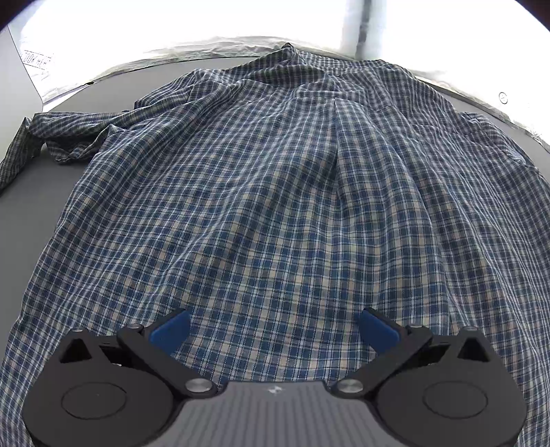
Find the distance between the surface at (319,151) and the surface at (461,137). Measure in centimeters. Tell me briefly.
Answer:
They're about 22.8 cm apart.
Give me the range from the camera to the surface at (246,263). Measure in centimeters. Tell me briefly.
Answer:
17.1 cm or so.
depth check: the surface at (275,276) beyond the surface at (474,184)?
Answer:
No.
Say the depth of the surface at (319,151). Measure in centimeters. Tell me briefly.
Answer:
Roughly 21.3 cm.
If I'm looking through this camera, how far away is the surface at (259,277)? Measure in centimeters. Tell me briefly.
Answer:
That's 16.6 cm.
